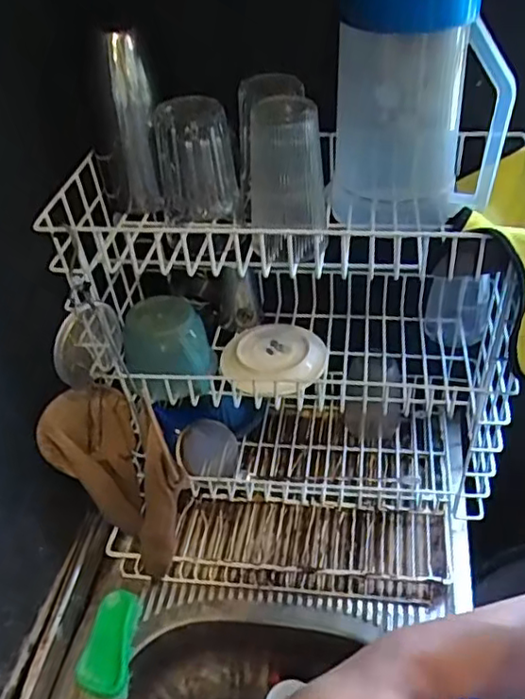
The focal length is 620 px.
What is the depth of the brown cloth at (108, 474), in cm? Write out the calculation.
Edge pixels: (42, 412), (173, 559)
True size ≈ 23.8 cm
Size in pixels = √((173 - 42)² + (559 - 412)²) = 197 px
Depth = focal length · true size / size in pixels = 620 · 23.8 / 197 = 74.9 cm
